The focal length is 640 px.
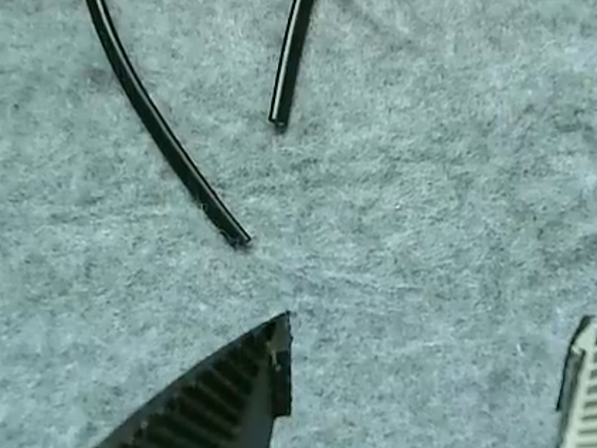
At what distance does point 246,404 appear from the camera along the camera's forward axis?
0.342 feet

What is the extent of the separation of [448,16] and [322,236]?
64mm

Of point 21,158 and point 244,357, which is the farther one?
point 21,158

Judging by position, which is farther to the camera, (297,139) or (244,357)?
(297,139)

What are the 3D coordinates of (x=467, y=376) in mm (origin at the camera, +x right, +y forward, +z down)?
(40, 148, 36)

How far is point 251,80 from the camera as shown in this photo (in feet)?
0.523

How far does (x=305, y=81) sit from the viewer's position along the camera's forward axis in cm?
16.0

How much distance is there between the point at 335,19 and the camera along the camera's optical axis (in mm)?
162

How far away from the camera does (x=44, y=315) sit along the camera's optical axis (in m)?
0.152

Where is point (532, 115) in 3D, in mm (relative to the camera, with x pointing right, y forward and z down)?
(58, 157, -27)

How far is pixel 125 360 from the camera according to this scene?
15.0 cm

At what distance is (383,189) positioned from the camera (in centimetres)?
15.5

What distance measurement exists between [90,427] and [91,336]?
20 mm

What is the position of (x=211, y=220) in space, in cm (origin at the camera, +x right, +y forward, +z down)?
(-2.1, 15.4, -0.1)

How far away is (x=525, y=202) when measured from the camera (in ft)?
0.506

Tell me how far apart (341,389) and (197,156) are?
65mm

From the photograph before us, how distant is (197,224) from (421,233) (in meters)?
0.054

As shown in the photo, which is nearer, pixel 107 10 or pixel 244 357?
pixel 244 357

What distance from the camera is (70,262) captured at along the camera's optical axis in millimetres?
153

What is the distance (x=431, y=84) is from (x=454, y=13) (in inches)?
0.77

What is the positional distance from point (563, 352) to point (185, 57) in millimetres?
116
